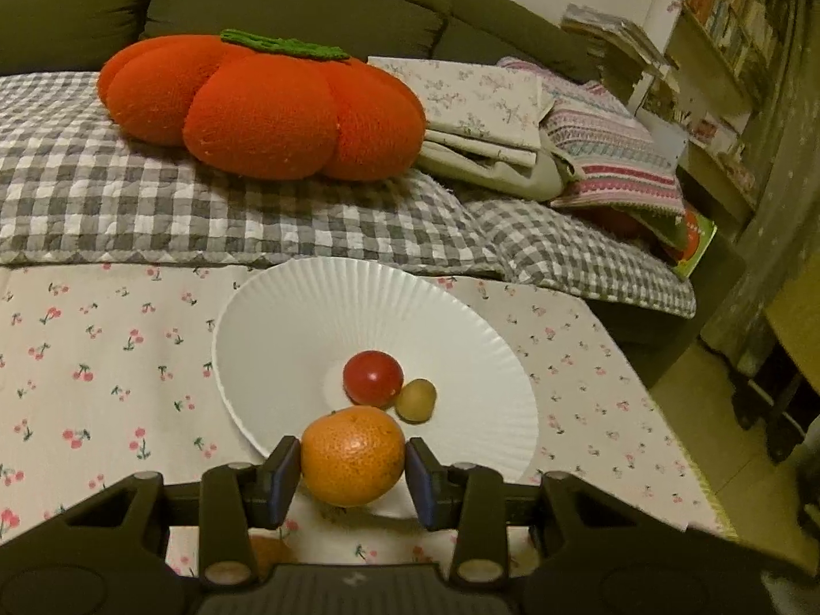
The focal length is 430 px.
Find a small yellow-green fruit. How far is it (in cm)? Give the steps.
Position in the image: (416, 400)
Edge pixels: (408, 423), (423, 378)
Apparent size = √((423 − 408)² + (423 − 378)²) = 47 px
True size ≈ 3.0 cm
Distance from the camera = focal length × true size / apparent size = 430 × 3.0 / 47 = 27.4 cm
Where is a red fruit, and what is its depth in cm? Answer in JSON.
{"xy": [373, 385], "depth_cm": 26.4}
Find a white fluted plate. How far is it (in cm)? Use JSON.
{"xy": [301, 315], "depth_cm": 29.4}
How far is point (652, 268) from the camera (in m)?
0.64
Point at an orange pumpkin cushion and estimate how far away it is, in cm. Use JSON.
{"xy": [267, 108], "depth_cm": 29.4}
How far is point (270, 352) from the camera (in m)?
0.26
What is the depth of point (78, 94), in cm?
44.8
